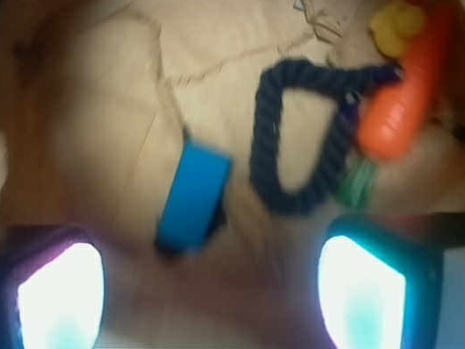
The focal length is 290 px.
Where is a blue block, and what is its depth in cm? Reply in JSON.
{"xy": [202, 172], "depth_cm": 17.3}
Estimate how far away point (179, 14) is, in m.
0.188
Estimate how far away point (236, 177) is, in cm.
18.6
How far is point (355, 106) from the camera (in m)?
0.161
